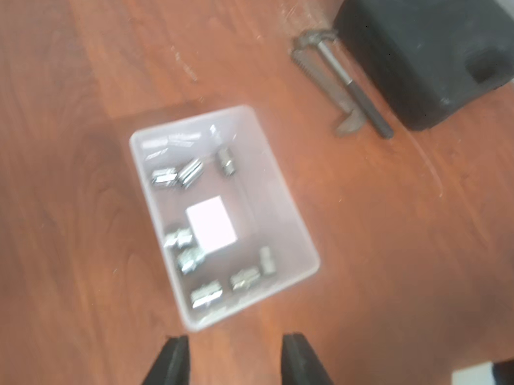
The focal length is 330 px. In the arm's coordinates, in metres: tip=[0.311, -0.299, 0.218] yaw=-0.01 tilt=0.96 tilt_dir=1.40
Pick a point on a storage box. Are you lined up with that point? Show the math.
Storage box: pixel (288, 207)
Where the gripper would land if it went straight down: (183, 339)
Offset right in the picture ≈ 0.075 m
Offset up in the picture ≈ 0.091 m
Picture right, in the arm's axes = (cos(yaw), sin(yaw)) = (cos(-0.01), sin(-0.01)) = (1.000, -0.010)
Picture up, in the arm's axes = (-sin(yaw), cos(yaw)) = (0.010, 1.000)
Move = offset right · picture right + offset up · picture up = 0.075 · (1.000, -0.010) + 0.091 · (0.010, 1.000) = (0.076, 0.090) m
Goal = tip + move = (0.311, -0.299) + (0.076, 0.090) = (0.387, -0.209) m
Distance to move = √(0.076² + 0.090²) = 0.118 m
Lined up (within 0.02 m)? 0.118 ≥ 0.02, so no
